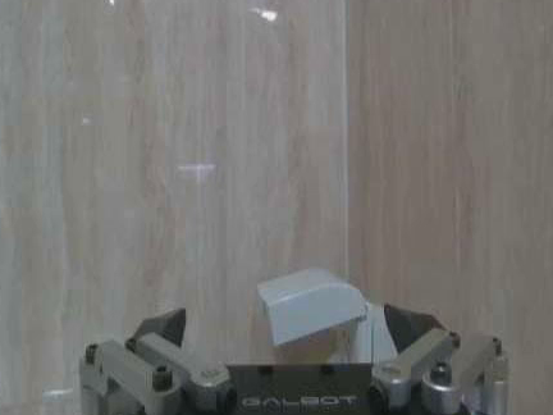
At which pixel can you see a wall box, and how far away, in centimetres? (Use "N/A" if it's out of view.)
Answer:
(306, 306), 44.8 cm
